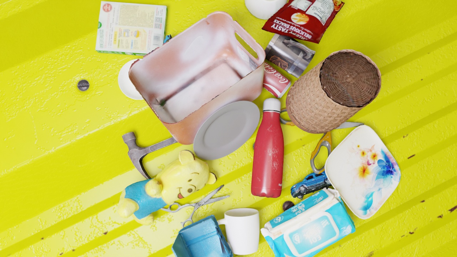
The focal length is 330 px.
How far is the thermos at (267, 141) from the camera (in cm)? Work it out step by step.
Edges: (272, 98), (265, 196)
Physical size parallel to the image plane ≈ 24.0 cm
Apparent size = √((272 - 265)² + (196 - 98)²) = 98 px
Depth = focal length × physical size / apparent size = 330 × 24.0 / 98 = 80.8 cm
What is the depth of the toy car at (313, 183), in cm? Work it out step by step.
Edges: (290, 193), (327, 177)
Physical size parallel to the image plane ≈ 9.7 cm
Apparent size = √((327 - 290)² + (193 - 177)²) = 40 px
Depth = focal length × physical size / apparent size = 330 × 9.7 / 40 = 80.0 cm
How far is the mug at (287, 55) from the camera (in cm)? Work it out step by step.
Edges: (268, 42), (307, 65)
Physical size parallel to the image plane ≈ 11.0 cm
Apparent size = √((307 - 268)² + (65 - 42)²) = 45 px
Depth = focal length × physical size / apparent size = 330 × 11.0 / 45 = 80.7 cm
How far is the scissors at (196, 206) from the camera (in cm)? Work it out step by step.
Edges: (165, 211), (224, 185)
Physical size parallel to the image plane ≈ 15.6 cm
Apparent size = √((224 - 165)² + (211 - 185)²) = 64 px
Depth = focal length × physical size / apparent size = 330 × 15.6 / 64 = 80.4 cm
